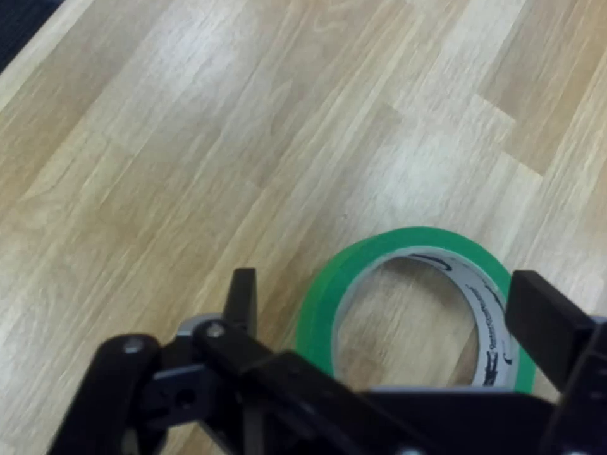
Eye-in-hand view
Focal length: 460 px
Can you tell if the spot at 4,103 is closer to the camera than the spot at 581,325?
No.
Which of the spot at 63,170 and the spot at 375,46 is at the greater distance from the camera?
The spot at 375,46.
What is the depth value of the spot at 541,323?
~5.5 inches.
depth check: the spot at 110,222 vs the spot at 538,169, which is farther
The spot at 538,169.
